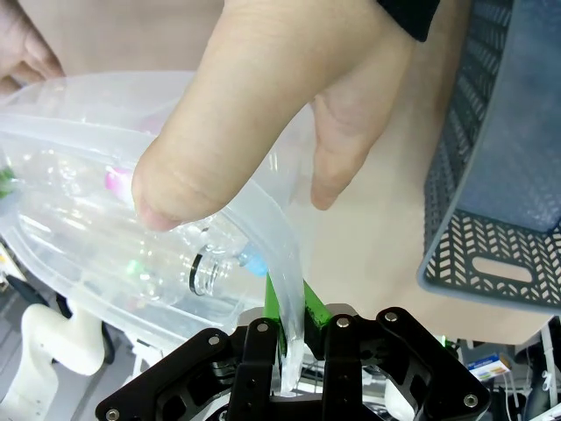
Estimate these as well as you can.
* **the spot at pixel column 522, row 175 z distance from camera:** 27.8 centimeters
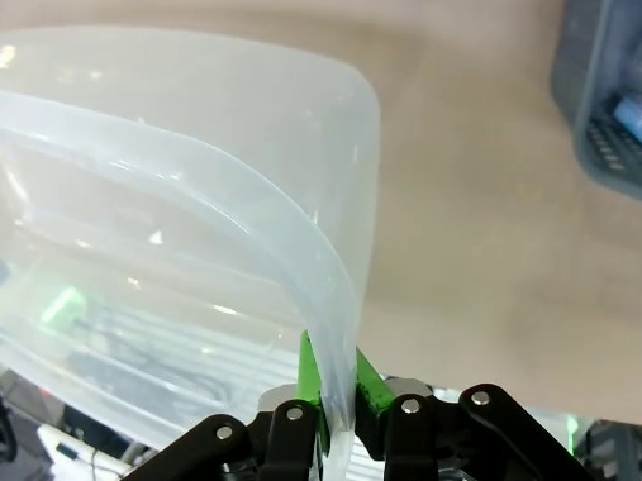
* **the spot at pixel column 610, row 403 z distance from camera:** 37.8 centimeters
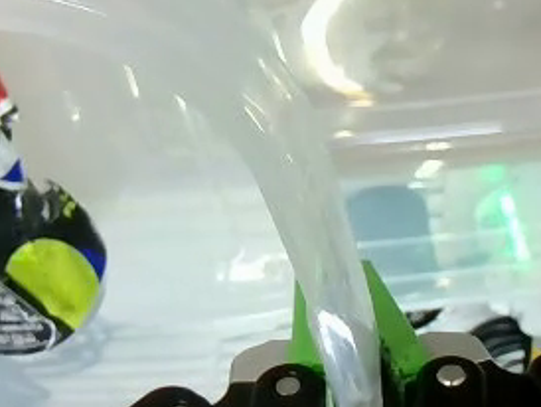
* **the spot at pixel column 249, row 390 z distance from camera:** 11.2 centimeters
